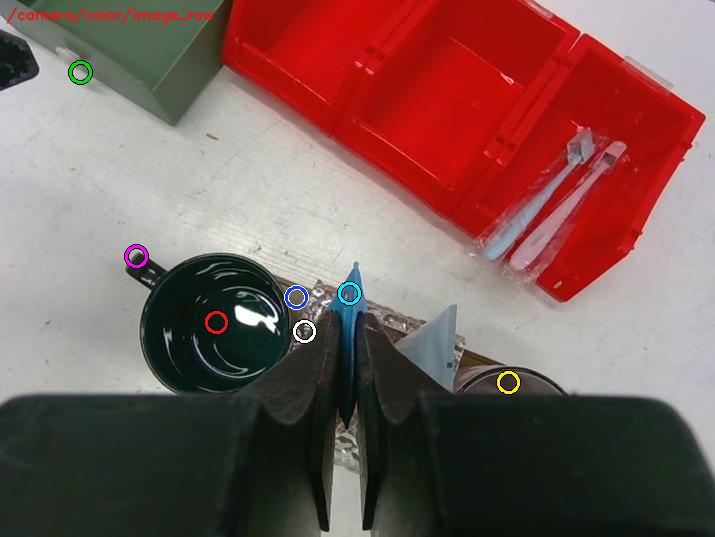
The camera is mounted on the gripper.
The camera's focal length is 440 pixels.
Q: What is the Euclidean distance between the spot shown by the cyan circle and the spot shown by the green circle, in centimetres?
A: 41.0
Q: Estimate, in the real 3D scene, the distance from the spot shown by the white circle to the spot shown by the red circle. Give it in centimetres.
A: 10.4
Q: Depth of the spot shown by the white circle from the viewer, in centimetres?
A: 26.6
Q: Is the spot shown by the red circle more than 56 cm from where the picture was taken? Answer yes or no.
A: no
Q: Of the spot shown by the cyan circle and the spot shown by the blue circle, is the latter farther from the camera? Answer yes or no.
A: yes
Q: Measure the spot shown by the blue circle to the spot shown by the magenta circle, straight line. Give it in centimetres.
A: 12.1
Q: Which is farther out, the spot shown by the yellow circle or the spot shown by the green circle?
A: spot shown by the green circle
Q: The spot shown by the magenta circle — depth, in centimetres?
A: 28.0
